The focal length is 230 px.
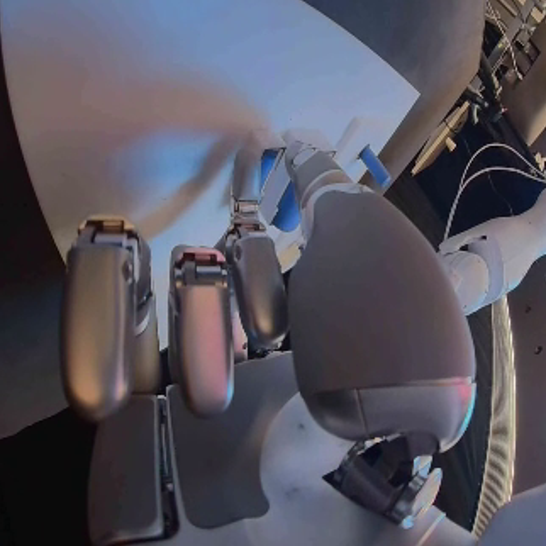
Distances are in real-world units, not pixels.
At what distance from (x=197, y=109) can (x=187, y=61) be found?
0.020 metres

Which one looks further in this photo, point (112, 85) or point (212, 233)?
point (212, 233)

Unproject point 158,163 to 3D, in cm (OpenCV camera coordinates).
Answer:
(-5.5, -4.0, 9.5)

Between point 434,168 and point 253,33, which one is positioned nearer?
point 253,33

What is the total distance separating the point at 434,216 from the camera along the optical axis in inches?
77.47

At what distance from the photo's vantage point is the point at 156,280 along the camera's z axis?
0.574 ft

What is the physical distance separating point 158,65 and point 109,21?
0.075 feet

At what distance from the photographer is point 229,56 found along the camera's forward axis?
7.5cm

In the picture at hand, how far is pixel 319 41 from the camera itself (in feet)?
0.299

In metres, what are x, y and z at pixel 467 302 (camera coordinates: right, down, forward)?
(0.285, 0.048, 0.266)

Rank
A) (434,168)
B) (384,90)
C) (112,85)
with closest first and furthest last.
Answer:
(112,85)
(384,90)
(434,168)

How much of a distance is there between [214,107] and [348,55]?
9.1 centimetres

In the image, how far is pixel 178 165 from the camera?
104 mm

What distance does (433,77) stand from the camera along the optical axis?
0.223m

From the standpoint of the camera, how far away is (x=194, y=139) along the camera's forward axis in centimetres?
9.8

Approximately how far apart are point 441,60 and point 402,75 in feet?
0.402

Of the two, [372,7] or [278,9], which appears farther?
[372,7]

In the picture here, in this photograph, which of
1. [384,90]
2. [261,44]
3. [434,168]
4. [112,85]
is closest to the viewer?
[112,85]

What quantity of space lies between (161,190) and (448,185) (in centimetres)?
266.5

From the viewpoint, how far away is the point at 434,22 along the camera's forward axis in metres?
0.126

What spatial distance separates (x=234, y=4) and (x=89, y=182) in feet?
0.273

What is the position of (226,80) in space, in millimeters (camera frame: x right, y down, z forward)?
(-21, -66, 83)

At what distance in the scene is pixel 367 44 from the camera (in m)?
0.111
